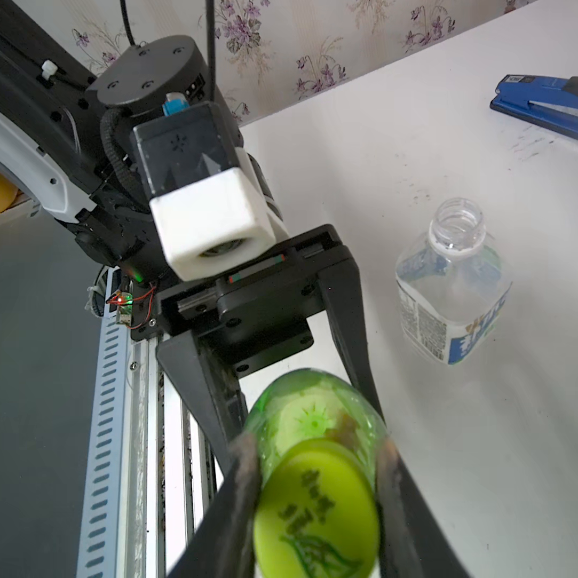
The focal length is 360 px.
How far must the fingertips go to be at the yellow-green cap at x=317, y=523?
Answer: Roughly 0.02 m.
